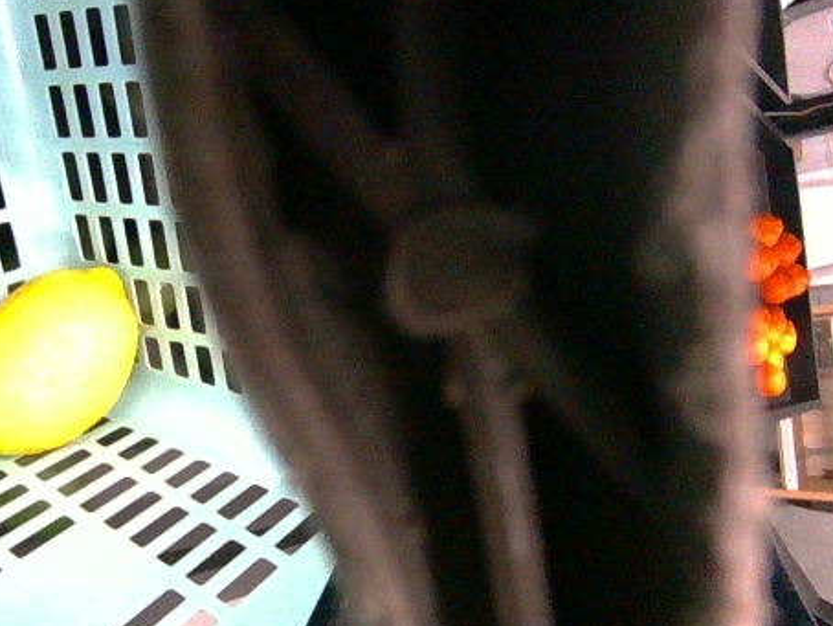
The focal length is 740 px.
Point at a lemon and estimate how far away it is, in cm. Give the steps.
Pixel: (46, 360)
Edges: (42, 273), (53, 449)
Size in the image = √((53 - 42)² + (449 - 273)²) = 176 px
Actual size ≈ 7.6 cm
Distance from the camera = focal length × actual size / size in the image = 740 × 7.6 / 176 = 32.0 cm
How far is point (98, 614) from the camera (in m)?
0.246
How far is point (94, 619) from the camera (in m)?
0.244
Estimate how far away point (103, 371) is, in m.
0.320
